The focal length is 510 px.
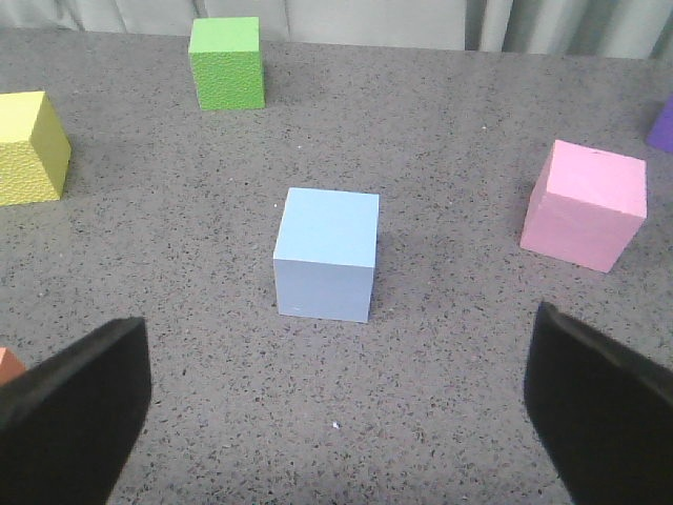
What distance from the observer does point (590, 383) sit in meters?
0.080

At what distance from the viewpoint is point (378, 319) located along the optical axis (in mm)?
345

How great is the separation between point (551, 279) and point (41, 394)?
1.175 feet

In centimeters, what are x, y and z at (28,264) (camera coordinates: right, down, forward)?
(-21.9, 2.5, 36.9)

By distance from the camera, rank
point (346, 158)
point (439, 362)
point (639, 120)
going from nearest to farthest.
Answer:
point (439, 362) → point (346, 158) → point (639, 120)

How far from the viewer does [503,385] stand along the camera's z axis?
0.315 m

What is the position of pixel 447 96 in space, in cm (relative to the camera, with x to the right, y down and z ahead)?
(11.1, -13.3, 52.0)

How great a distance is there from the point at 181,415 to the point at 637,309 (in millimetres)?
304

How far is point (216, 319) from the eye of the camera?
1.123ft

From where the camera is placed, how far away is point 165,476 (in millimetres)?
277

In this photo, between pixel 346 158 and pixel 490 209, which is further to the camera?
pixel 346 158

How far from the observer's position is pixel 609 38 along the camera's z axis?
58.4 centimetres

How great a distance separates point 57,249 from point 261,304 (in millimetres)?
159

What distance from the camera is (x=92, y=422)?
7.7 cm

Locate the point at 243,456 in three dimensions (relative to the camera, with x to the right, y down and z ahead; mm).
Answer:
(-52, 124, 285)

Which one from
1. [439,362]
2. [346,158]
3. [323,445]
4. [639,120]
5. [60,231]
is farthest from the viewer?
[639,120]

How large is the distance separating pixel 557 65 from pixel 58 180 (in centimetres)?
50.3

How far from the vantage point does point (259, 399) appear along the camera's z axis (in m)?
0.307

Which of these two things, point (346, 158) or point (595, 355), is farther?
point (346, 158)

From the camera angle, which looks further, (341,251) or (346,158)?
(346,158)

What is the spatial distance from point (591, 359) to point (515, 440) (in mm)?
243

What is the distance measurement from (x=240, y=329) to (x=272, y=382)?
0.143ft

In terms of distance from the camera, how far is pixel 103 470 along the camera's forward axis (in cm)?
8.0
